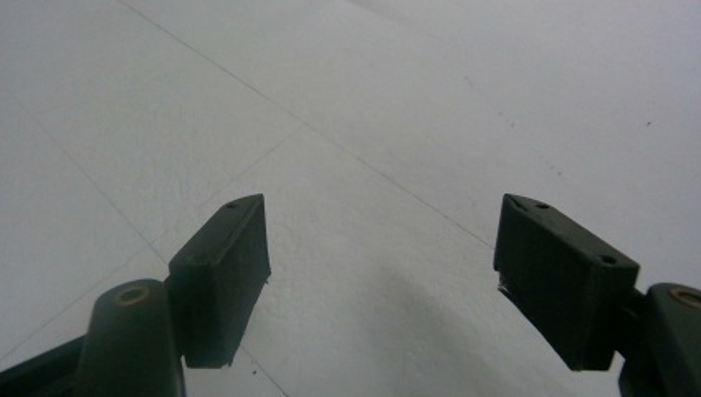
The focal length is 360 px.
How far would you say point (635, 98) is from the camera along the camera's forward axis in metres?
0.200

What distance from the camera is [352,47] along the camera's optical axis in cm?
22.5

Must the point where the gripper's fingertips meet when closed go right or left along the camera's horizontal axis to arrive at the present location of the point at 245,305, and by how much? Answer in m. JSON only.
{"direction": "left", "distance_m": 0.033}

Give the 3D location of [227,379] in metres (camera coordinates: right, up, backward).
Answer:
(-0.042, -0.062, -0.123)

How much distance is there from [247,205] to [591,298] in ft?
0.256

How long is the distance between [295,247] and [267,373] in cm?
4.8

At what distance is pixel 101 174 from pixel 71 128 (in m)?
0.040

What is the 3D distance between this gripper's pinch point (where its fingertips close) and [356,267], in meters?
0.040

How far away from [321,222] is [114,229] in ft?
0.294

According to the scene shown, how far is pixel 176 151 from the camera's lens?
0.585 ft

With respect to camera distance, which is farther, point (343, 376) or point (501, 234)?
point (343, 376)

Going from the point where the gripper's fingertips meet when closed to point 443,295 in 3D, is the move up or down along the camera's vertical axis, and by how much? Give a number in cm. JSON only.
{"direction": "down", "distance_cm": 3.1}

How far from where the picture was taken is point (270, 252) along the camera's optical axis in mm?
148

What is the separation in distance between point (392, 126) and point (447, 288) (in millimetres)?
88

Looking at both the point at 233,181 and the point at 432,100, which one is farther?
the point at 432,100

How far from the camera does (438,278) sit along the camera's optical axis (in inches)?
5.61

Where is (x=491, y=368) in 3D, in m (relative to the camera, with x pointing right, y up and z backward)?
(0.049, -0.059, -0.125)

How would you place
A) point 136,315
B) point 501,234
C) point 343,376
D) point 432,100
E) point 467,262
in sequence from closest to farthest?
point 136,315 → point 501,234 → point 343,376 → point 467,262 → point 432,100

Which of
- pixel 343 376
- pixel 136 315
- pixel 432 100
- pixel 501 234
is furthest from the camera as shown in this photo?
pixel 432 100

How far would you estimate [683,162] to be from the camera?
175 mm

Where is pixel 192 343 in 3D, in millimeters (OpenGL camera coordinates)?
(-31, -29, -71)

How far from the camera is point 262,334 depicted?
13.1 centimetres

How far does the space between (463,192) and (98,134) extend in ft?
0.609

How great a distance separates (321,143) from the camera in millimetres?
181

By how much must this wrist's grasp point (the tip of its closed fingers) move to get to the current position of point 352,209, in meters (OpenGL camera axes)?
(-0.007, 0.002, -0.048)

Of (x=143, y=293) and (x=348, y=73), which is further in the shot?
(x=348, y=73)

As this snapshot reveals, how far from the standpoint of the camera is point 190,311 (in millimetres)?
69
